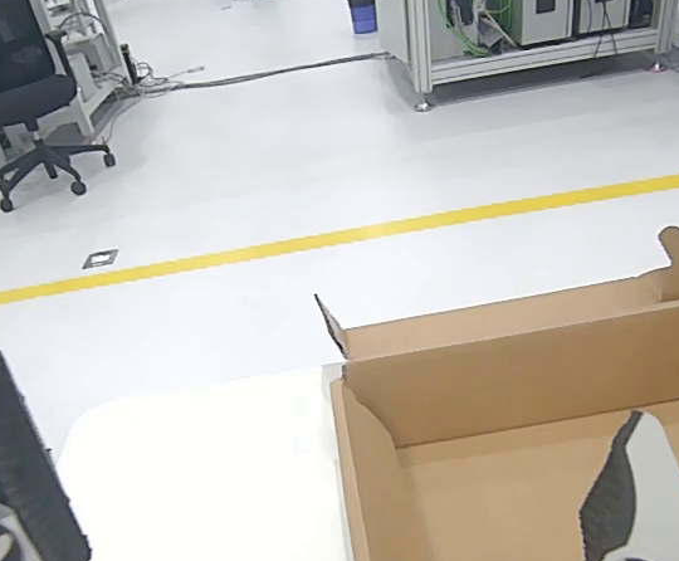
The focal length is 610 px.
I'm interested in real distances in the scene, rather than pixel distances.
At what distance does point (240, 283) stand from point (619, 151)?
4.992 feet

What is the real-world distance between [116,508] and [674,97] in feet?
9.896

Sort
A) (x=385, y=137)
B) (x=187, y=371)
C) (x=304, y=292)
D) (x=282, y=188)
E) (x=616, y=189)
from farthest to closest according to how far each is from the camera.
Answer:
(x=385, y=137) → (x=282, y=188) → (x=616, y=189) → (x=304, y=292) → (x=187, y=371)

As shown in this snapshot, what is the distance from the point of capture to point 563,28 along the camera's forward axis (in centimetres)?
302.7

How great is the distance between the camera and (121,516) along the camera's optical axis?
1.249 ft

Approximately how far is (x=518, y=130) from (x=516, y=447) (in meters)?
2.518

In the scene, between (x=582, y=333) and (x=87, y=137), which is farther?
(x=87, y=137)

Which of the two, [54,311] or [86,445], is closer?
[86,445]

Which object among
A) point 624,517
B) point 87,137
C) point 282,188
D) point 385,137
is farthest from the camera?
point 87,137

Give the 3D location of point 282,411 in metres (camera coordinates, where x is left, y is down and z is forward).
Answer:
(0.044, 0.100, 0.454)

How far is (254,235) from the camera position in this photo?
2.283m

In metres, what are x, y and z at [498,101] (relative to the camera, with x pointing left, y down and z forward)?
(-0.743, -0.828, 3.014)

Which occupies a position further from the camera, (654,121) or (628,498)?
(654,121)

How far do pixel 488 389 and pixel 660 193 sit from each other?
2.007 meters

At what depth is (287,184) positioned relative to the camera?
2618 millimetres

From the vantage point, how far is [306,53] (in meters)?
4.234

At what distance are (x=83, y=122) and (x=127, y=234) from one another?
1306mm

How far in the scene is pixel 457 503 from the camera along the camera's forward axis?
1.144 ft

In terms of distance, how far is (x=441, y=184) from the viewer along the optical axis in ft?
7.865

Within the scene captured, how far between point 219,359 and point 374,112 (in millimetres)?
1899

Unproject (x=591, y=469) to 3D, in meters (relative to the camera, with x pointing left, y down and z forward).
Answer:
(-0.154, 0.114, 0.358)

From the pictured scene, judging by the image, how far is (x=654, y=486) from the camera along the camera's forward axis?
9.7 cm

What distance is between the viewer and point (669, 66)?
310.8cm
